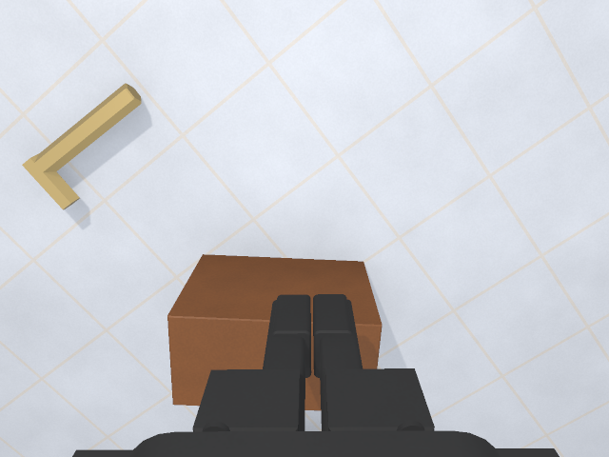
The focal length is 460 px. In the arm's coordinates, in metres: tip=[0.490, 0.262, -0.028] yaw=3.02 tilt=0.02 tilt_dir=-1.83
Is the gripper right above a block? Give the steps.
Block: pixel (241, 312)
Going straight down, the gripper lands at: (310, 237)
Offset right in the image ≈ -0.025 m
Offset up in the image ≈ -0.009 m
Image right, in the arm's axes = (cos(yaw), sin(yaw)) = (cos(3.02), sin(3.02)) = (-0.993, 0.121)
Image up, in the arm's axes = (-sin(yaw), cos(yaw)) = (-0.121, -0.993)
Move = offset right × image right + offset up × image up = -0.025 × (-0.993, 0.121) + (-0.009) × (-0.121, -0.993) = (0.026, 0.006) m
Target = tip + move = (0.490, 0.262) + (0.026, 0.006) = (0.516, 0.268) m
Distance to move = √(0.026² + 0.006²) = 0.027 m
Lined up (within 0.02 m)? 0.027 ≥ 0.02, so no
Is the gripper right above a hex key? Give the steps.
Hex key: pixel (78, 143)
Going straight down, the gripper lands at: (310, 237)
Offset right in the image ≈ -0.094 m
Offset up in the image ≈ 0.044 m
Image right, in the arm's axes = (cos(yaw), sin(yaw)) = (cos(3.02), sin(3.02)) = (-0.993, 0.121)
Image up, in the arm's axes = (-sin(yaw), cos(yaw)) = (-0.121, -0.993)
Move = offset right × image right + offset up × image up = -0.094 × (-0.993, 0.121) + 0.044 × (-0.121, -0.993) = (0.088, -0.055) m
Target = tip + move = (0.490, 0.262) + (0.088, -0.055) = (0.578, 0.207) m
Distance to move = √(0.088² + (-0.055)²) = 0.104 m
Lined up (within 0.02 m)? 0.104 ≥ 0.02, so no
